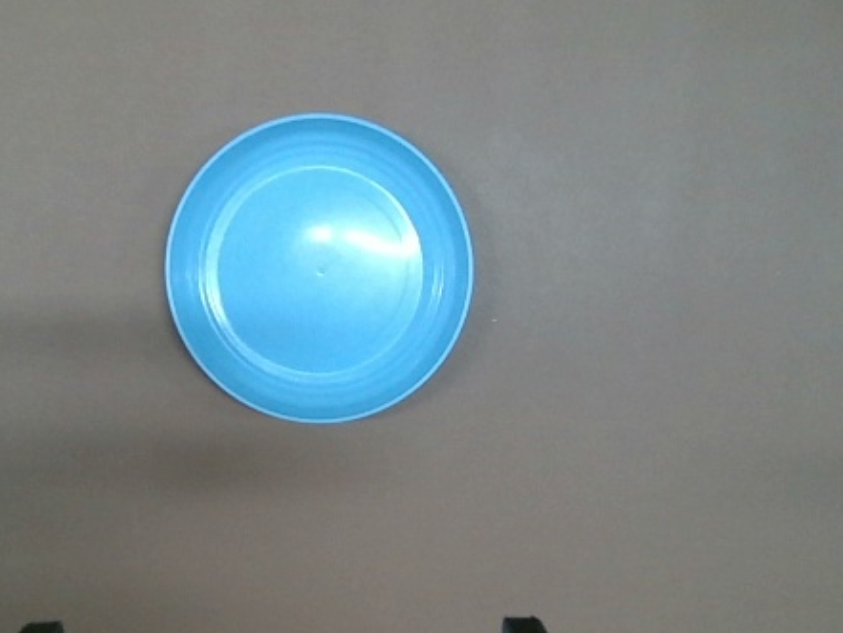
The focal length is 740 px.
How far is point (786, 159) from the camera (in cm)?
49.2
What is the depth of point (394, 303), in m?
0.499
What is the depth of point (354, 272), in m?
0.497
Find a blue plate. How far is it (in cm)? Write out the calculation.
Pixel: (320, 270)
Edge pixels: (167, 268), (473, 268)
Span in the image = 473 - 167 = 306 px
Real span ≈ 19.7 cm
Depth = focal length * real span / span in the image = 740 * 19.7 / 306 = 47.6 cm
